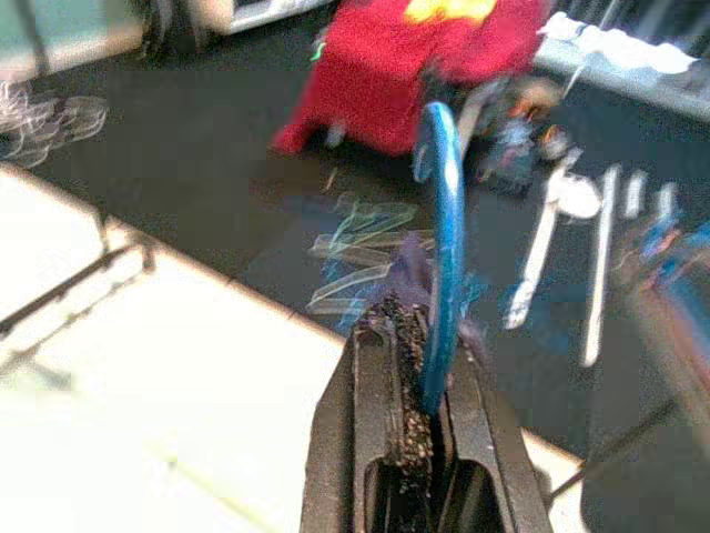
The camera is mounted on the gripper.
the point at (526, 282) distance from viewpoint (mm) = 1251
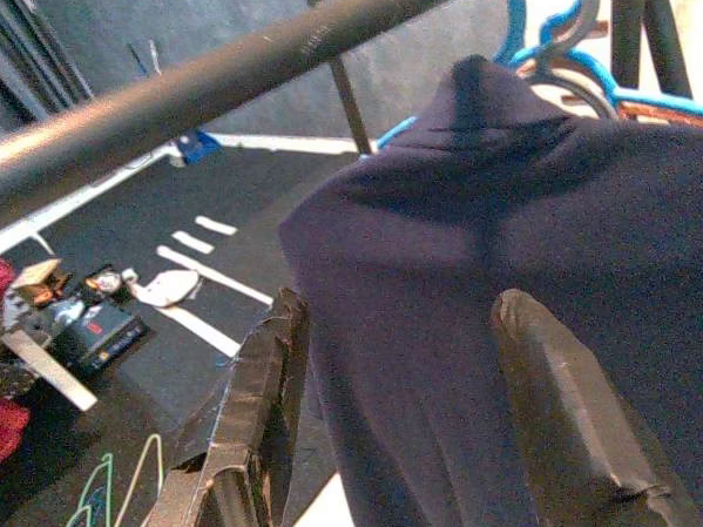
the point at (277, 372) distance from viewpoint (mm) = 77
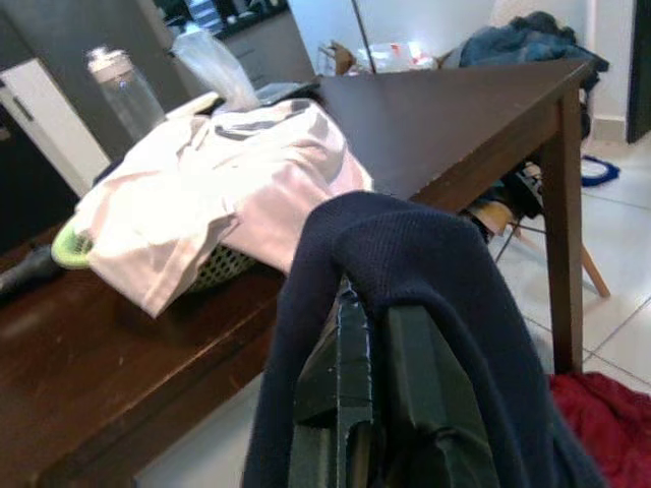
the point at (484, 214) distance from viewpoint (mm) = 783
